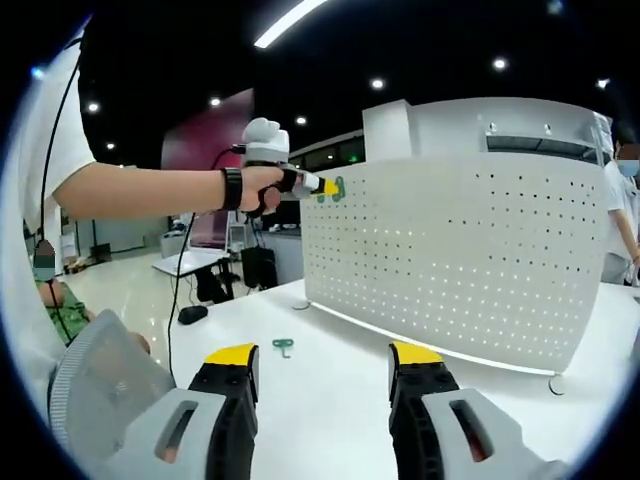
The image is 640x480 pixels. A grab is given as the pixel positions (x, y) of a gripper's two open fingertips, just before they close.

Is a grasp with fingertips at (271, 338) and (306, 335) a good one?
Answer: No

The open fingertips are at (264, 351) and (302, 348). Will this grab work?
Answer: No

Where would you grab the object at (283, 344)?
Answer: [[265, 346], [302, 343]]

